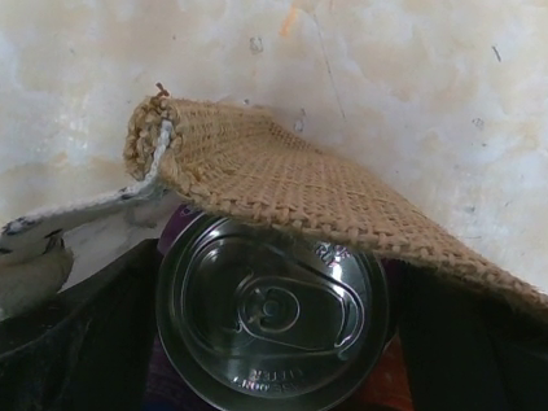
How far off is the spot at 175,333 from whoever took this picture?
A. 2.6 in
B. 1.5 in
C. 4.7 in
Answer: C. 4.7 in
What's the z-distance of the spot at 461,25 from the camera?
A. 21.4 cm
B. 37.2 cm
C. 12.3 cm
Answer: A. 21.4 cm
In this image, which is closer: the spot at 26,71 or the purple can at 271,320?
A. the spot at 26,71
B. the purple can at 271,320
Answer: B. the purple can at 271,320
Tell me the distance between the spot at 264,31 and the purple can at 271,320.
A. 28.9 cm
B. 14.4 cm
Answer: B. 14.4 cm
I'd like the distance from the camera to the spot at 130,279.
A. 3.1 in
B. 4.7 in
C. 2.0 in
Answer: B. 4.7 in
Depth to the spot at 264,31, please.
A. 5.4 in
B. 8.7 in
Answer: B. 8.7 in
